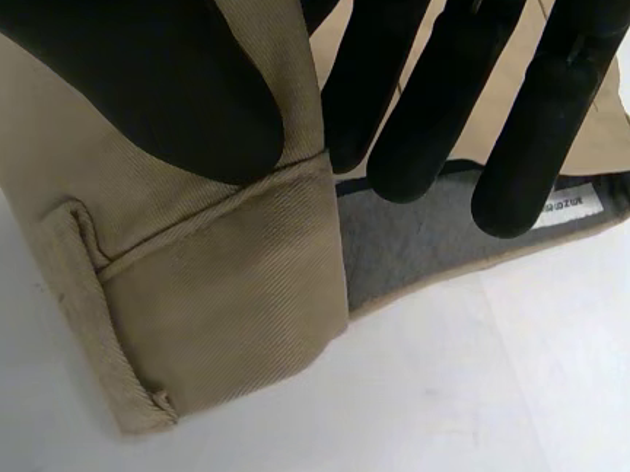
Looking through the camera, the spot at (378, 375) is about 204 mm away.
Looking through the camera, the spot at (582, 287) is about 284 mm away.
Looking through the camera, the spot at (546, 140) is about 116 mm away.
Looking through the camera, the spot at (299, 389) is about 186 mm away.
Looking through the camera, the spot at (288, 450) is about 177 mm away.
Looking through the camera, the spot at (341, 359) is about 198 mm away.
